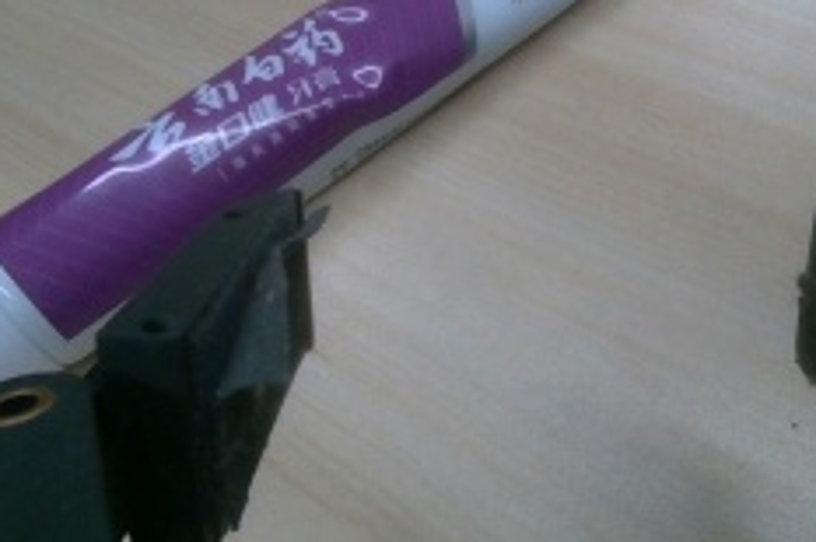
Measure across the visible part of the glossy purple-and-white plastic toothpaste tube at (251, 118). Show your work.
Physical span ≈ 2.9 cm
Opposite edges: (222, 74), (302, 193)
Span in the image = √((302 − 222)² + (193 − 74)²) = 143 px
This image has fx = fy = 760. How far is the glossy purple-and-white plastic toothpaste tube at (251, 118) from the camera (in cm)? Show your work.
Distance from the camera = focal length × physical span / span in the image = 760 × 2.9 / 143 = 15.4 cm
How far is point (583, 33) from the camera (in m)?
0.196
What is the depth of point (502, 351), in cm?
14.9
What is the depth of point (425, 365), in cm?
14.8
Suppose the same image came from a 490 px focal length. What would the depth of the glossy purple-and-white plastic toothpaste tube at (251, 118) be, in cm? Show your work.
Distance from the camera = focal length × physical span / span in the image = 490 × 2.9 / 143 = 9.9 cm
